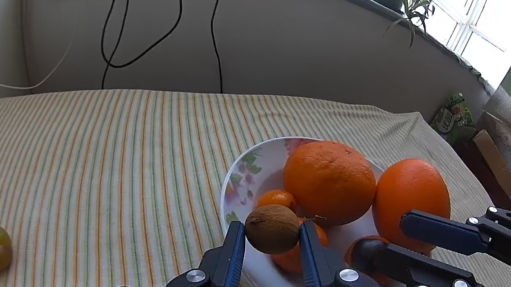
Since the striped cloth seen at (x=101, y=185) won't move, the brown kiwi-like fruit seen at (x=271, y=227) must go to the left in the image to meet it.
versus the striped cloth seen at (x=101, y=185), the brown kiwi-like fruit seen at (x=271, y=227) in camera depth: closer
